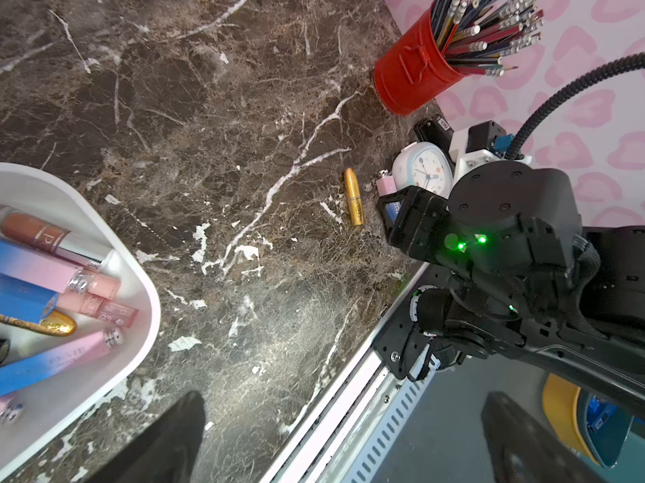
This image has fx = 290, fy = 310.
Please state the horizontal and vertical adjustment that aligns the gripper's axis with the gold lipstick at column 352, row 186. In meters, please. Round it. Right: 0.01 meters / down: 0.03 meters.
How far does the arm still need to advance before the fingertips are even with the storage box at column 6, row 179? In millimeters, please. 136 millimeters.
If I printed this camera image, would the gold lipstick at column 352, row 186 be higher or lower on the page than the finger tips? Higher.
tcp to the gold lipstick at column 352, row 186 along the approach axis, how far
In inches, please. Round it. 13 inches.
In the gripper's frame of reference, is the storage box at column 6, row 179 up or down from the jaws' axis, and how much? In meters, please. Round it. Up: 0.03 meters.
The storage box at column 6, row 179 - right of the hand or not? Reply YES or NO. NO.
